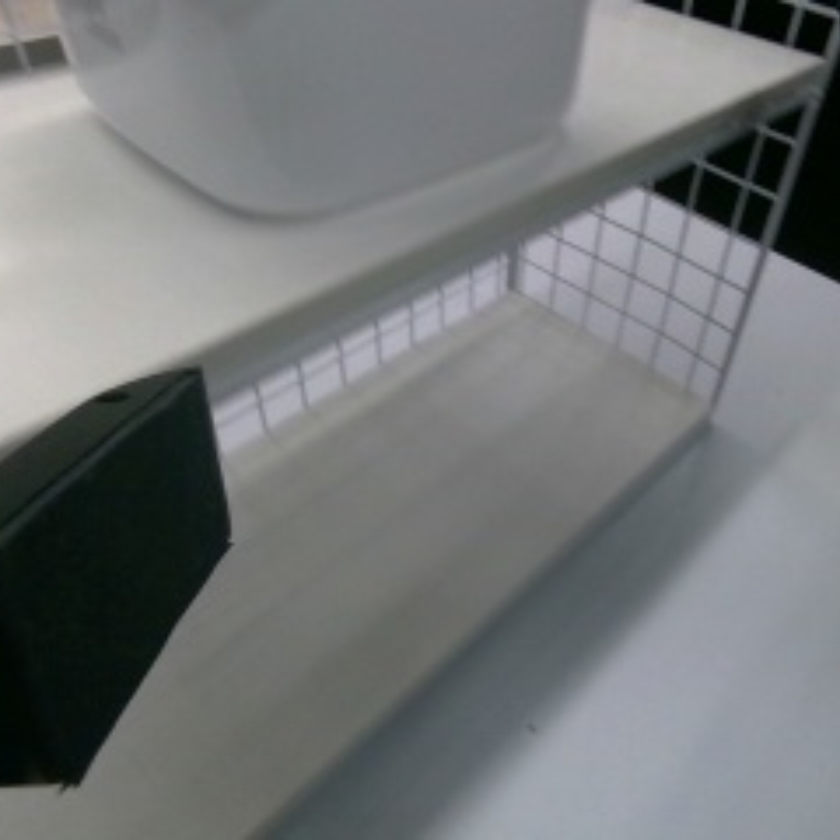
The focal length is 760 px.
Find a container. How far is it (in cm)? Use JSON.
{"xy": [306, 89], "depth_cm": 15.4}
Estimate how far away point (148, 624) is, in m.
0.079
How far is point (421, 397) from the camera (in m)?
0.407
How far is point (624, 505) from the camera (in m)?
0.384
